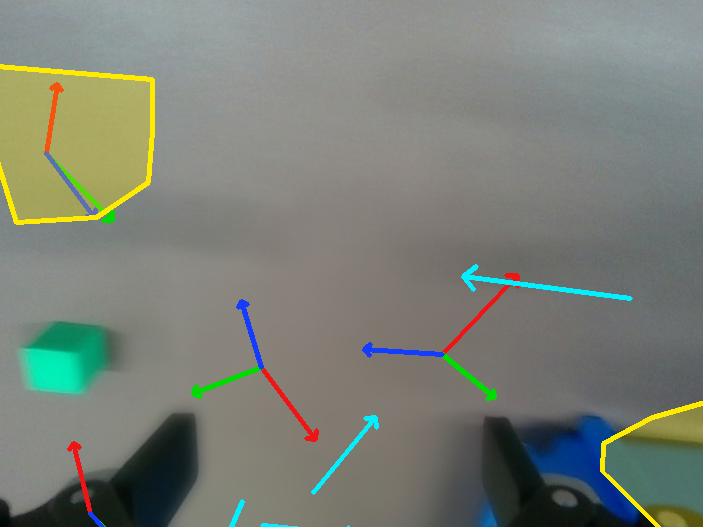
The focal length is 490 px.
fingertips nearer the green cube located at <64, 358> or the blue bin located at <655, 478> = The green cube.
